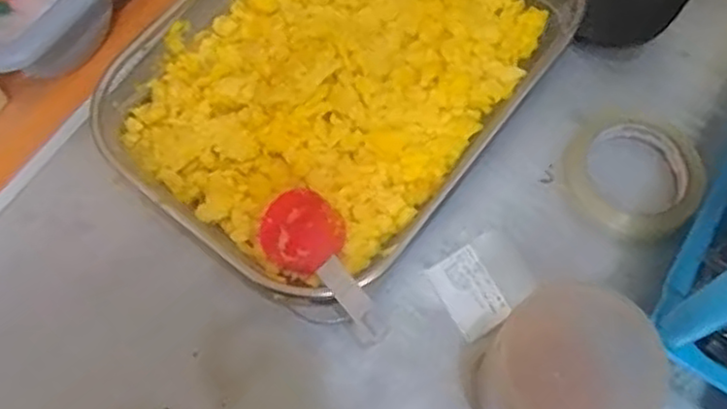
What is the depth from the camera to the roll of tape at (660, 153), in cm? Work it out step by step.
Edge pixels: (560, 177), (705, 177)
Real span across the view ≈ 11.2 cm
Span in the image = 705 - 560 = 145 px
Focal length ≈ 710 px
Depth = focal length · real span / span in the image = 710 · 11.2 / 145 = 54.8 cm
